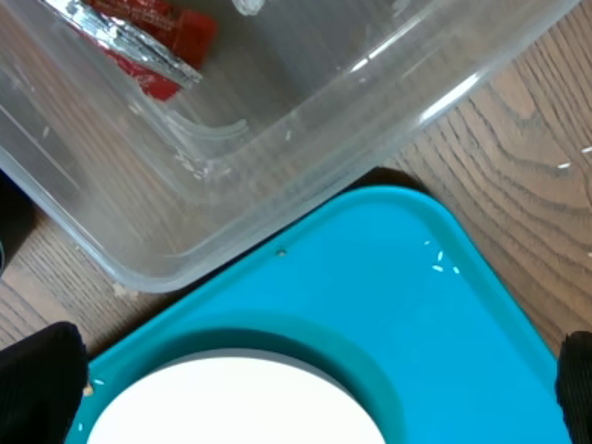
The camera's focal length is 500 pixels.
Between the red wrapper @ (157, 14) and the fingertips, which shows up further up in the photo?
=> In the photo, the red wrapper @ (157, 14) appears further up.
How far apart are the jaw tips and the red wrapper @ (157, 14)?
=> 16.9 centimetres, roughly.
